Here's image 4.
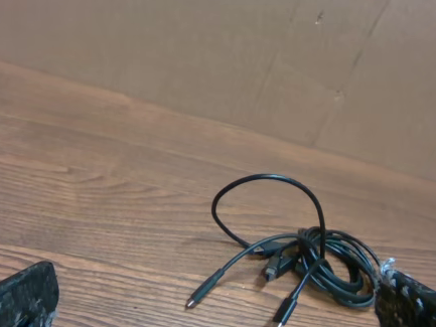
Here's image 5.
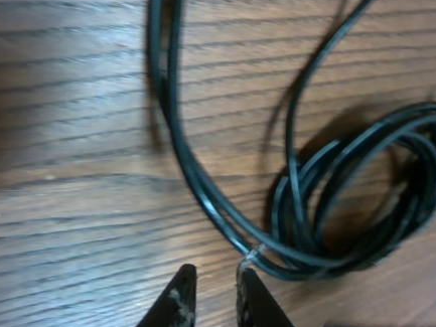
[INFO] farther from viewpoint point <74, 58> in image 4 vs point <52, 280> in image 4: point <74, 58> in image 4
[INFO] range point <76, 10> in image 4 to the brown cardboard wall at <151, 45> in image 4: 12.5cm
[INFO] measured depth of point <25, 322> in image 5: 11.6cm
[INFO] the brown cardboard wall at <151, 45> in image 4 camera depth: 54.8cm
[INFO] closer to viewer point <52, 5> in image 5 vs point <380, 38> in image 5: point <52, 5> in image 5
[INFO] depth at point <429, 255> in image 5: 26.1cm
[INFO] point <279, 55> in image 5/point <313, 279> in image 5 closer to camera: point <279, 55> in image 5
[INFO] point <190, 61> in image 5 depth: 12.1cm
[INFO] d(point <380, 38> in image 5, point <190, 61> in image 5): 10.8cm
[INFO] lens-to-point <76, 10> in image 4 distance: 51.5cm
